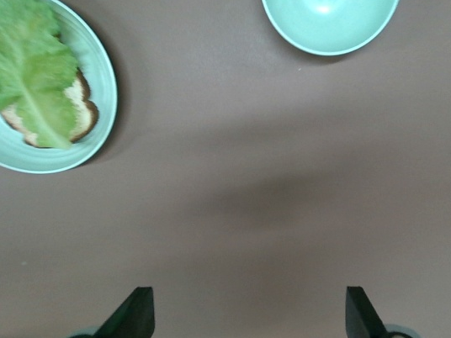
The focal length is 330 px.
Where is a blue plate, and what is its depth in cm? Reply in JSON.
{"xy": [331, 9], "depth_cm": 34.6}
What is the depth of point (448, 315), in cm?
47.1
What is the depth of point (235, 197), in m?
0.416
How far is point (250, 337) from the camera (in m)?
0.474
